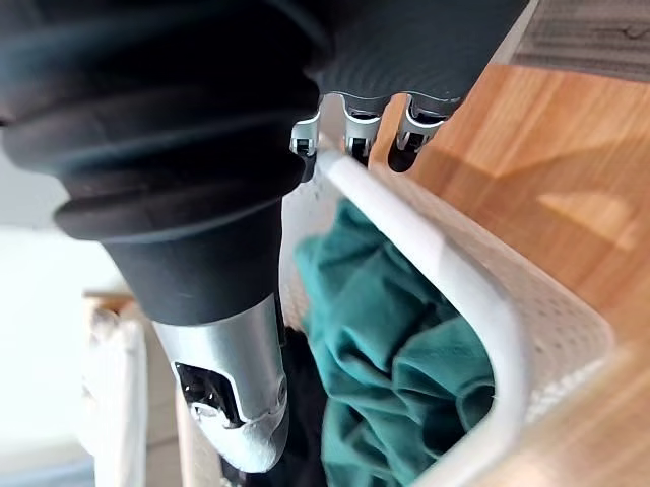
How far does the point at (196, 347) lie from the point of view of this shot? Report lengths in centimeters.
7.4
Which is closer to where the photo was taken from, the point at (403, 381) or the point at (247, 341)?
point at (247, 341)
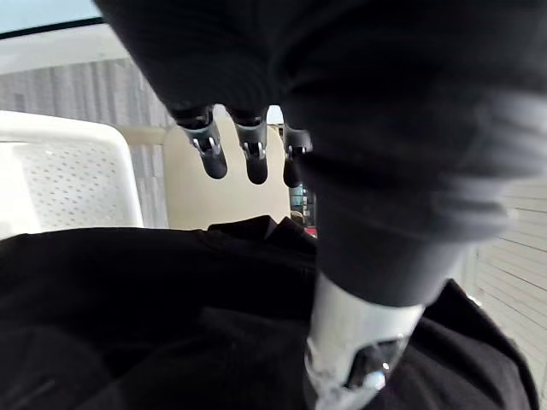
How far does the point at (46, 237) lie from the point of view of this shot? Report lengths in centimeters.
19.3
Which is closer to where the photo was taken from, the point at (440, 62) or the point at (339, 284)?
point at (440, 62)
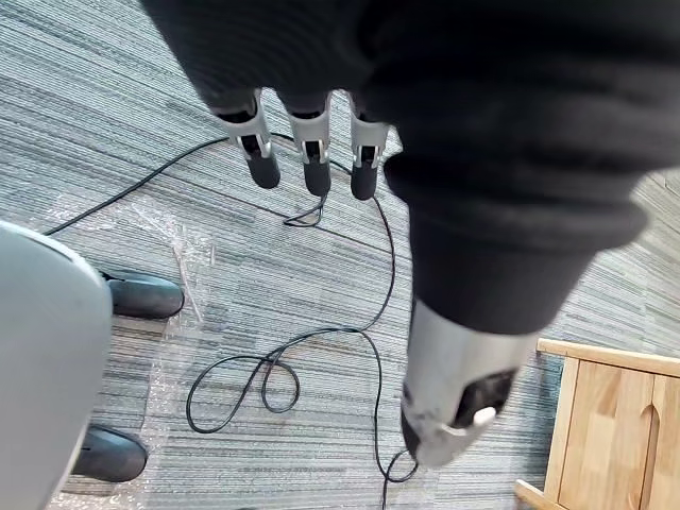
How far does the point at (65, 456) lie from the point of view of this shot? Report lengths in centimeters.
17.9
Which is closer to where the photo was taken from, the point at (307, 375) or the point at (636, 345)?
point at (307, 375)
